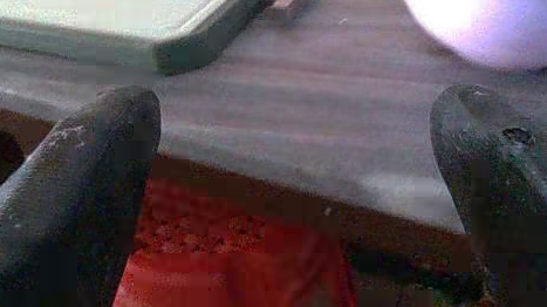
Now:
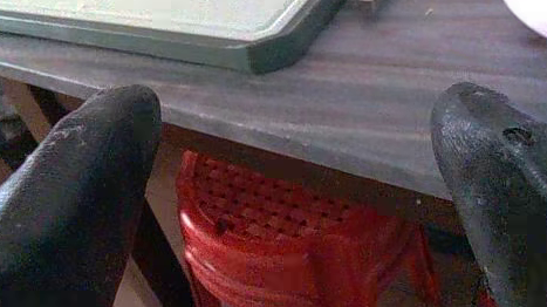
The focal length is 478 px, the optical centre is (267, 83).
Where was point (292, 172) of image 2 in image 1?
[196, 177]
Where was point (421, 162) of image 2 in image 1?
[323, 163]
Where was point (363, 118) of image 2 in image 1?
[269, 120]
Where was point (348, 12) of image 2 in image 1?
[264, 19]
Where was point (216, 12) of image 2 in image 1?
[127, 12]
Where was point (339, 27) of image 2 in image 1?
[253, 33]
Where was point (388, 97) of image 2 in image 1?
[296, 100]
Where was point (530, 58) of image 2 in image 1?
[432, 65]
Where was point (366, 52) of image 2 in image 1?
[278, 57]
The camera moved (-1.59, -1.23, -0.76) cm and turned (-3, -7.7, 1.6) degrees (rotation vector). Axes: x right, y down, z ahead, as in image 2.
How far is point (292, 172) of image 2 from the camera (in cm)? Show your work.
Match in image 1: (196, 177)
Lens distortion: small
With the camera's turn undone = (196, 177) rotated by (3, 7.7, -1.6) degrees = (263, 151)
Shift in x = 263 − 292 = -29 px
Pixels from centre = 263 − 267 = -4 px
Depth = (focal length × move right − pixels from centre × move ahead) ÷ shift = (478 × (-1.59) − (-4) × (-0.76)) ÷ (-29) = (-760.02 − 3.04) ÷ (-29) = -763.06 ÷ (-29) = 26.3 cm
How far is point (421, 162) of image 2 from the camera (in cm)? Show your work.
Match in image 1: (323, 163)
Lens distortion: small
With the camera's turn undone = (323, 163) rotated by (3, 7.7, -1.6) degrees = (391, 137)
Shift in x = 391 − 421 = -30 px
Pixels from centre = 391 − 267 = 124 px
Depth = (focal length × move right − pixels from centre × move ahead) ÷ shift = (478 × (-1.59) − 124 × (-0.76)) ÷ (-30) = (-760.02 − (-94.24)) ÷ (-30) = -665.78 ÷ (-30) = 22.2 cm
